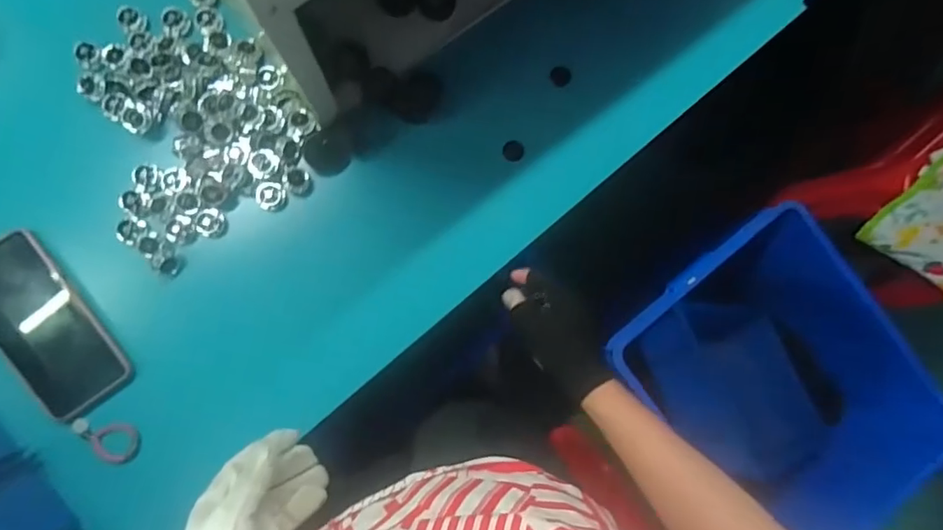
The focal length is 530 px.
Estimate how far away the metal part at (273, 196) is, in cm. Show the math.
Edge pixels: (254, 196), (287, 196)
True span: about 3.2 cm
Span in the image = 287 - 254 = 33 px
Depth = focal length * true span / span in the image = 530 * 3.2 / 33 = 51.4 cm
